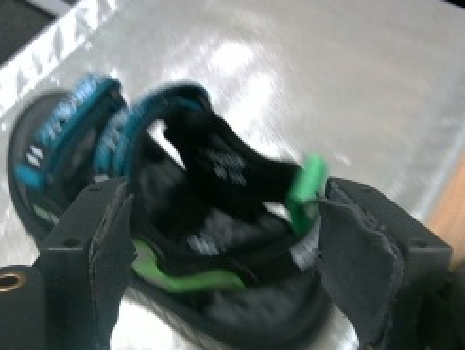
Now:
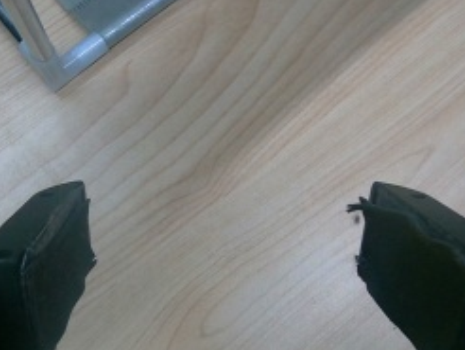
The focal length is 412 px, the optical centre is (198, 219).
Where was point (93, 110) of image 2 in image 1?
out of view
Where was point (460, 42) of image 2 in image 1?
out of view
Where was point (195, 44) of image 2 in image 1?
out of view
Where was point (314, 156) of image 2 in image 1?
out of view
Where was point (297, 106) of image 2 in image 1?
out of view
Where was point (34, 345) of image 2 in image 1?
on the gripper
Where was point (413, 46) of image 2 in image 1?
out of view
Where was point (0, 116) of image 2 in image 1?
out of view
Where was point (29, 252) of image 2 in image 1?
on the gripper
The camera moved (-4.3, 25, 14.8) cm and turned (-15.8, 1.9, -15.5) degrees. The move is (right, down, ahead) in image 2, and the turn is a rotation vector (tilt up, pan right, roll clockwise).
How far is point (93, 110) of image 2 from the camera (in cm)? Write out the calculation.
Match in image 1: out of view, so can't triangulate
Estimated depth ≈ 20.6 cm
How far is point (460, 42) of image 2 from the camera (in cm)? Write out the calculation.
Match in image 1: out of view, so can't triangulate
Estimated depth ≈ 22.5 cm
